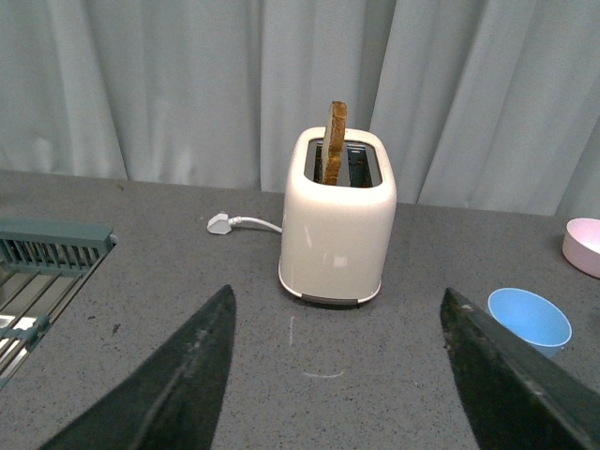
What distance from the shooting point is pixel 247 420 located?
13.87 inches

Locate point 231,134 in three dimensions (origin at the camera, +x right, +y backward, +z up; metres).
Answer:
(-0.124, -0.678, 0.174)

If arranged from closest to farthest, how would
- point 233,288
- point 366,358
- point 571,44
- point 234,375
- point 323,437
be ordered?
point 323,437
point 234,375
point 366,358
point 233,288
point 571,44

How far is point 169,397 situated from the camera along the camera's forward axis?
0.063m

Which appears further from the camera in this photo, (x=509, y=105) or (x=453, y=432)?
(x=509, y=105)

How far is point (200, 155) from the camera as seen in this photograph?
0.710 m

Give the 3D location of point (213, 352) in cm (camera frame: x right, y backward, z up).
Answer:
(-1.9, -8.1, -2.7)

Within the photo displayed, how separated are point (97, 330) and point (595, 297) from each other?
66.2cm

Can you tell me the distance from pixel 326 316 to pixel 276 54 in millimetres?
408

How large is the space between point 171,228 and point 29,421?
1.071 ft

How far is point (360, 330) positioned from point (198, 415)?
0.397m

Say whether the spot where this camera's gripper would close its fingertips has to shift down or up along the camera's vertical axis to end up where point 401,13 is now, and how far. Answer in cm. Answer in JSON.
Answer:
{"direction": "up", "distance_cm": 32.7}

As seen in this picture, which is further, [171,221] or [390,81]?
[171,221]

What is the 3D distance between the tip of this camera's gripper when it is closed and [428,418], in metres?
0.331

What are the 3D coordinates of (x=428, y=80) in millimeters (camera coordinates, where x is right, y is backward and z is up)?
(207, -595, 240)

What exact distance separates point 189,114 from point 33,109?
0.294 m

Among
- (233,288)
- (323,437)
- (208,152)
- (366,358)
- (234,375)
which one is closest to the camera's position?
(323,437)

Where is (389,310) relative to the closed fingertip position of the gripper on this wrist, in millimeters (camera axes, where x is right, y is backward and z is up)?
(105, -379, -85)

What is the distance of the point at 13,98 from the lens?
670mm

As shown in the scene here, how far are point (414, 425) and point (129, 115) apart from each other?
666 millimetres

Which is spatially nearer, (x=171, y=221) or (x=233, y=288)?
(x=233, y=288)

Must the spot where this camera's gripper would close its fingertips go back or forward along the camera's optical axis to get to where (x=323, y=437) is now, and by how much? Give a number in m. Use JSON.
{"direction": "forward", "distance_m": 0.241}

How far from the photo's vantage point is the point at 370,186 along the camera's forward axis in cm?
42.9

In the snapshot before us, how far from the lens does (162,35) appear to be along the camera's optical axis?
1.962 ft

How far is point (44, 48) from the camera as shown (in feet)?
2.039

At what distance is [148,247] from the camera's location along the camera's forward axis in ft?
1.852

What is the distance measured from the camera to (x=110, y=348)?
0.411 meters
